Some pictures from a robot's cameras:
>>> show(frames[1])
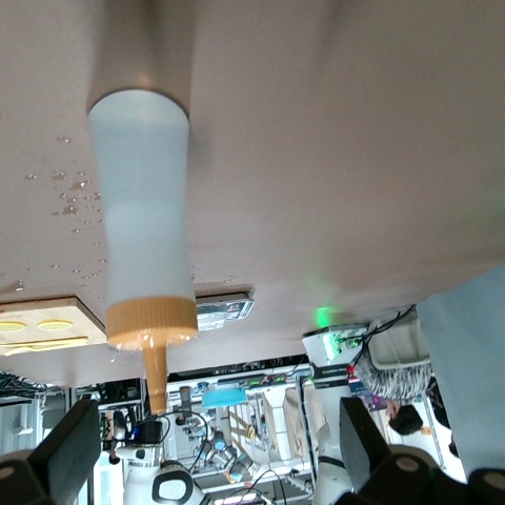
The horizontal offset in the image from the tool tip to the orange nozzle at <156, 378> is 4.2 centimetres left.
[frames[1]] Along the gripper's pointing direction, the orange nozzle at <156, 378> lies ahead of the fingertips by 7.3 centimetres.
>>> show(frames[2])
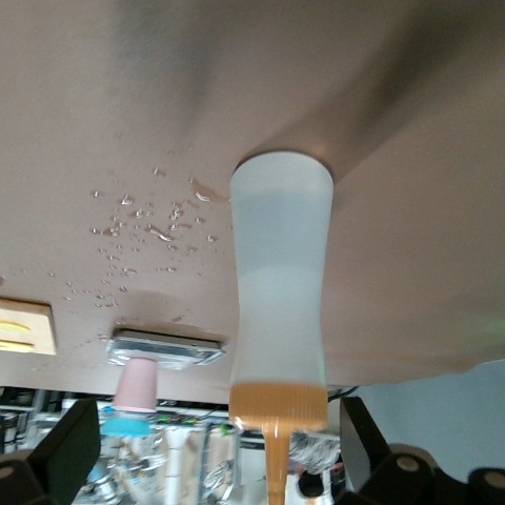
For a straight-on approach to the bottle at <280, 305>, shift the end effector 3.0 centimetres right and 2.3 centimetres up.
